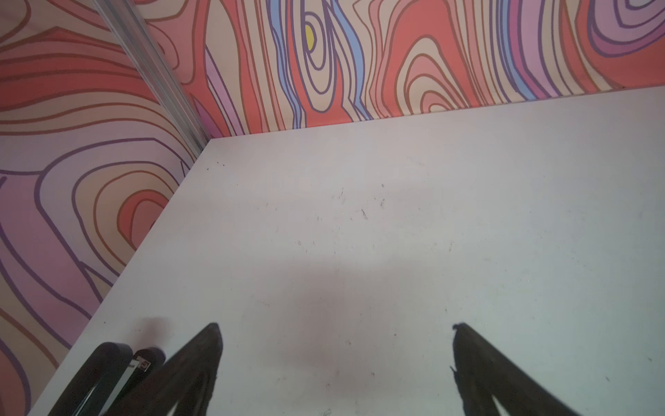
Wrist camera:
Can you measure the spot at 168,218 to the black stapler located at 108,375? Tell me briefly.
approx 210 millimetres

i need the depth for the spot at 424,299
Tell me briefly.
The camera is 219 millimetres from the spot at 424,299.

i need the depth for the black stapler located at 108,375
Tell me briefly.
Its depth is about 181 millimetres.

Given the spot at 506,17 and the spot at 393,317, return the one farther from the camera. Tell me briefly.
I'd go with the spot at 506,17.

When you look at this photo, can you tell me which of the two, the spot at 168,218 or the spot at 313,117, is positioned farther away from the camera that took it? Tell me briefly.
The spot at 313,117 is the farther one.

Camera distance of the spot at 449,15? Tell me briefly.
That's 354 millimetres.

